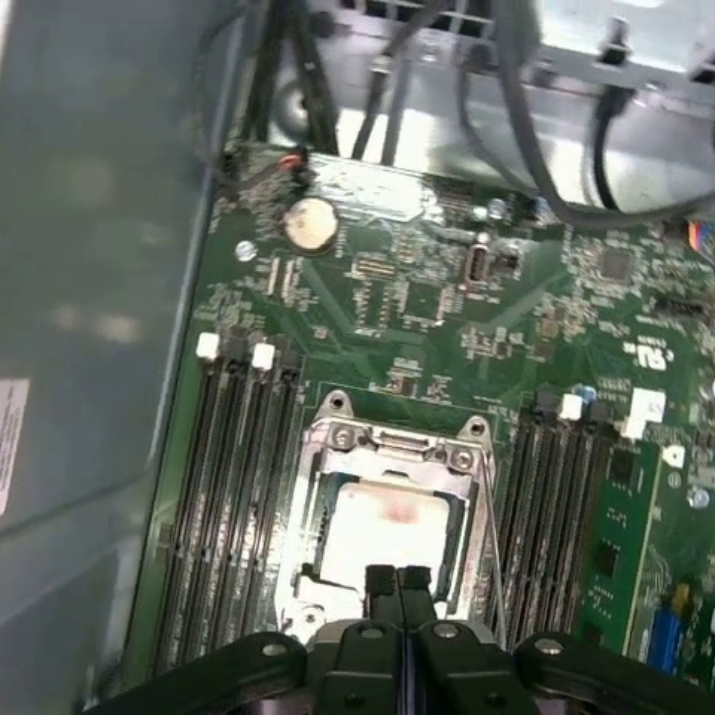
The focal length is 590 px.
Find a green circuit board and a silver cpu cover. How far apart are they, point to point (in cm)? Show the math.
Green circuit board: at (684, 346), depth ~ 23.6 cm
Silver cpu cover: at (386, 495), depth ~ 22.3 cm
Difference across the image ~ 13.3 cm
Depth difference = 23.6 - 22.3 = 1.3 cm
Distance = sqrt(difference across the image**2 + depth difference**2) = sqrt(13.3**2 + 1.3**2) = 13.4 cm
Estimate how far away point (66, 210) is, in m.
0.129
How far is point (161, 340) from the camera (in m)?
0.212
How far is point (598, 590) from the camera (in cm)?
21.6
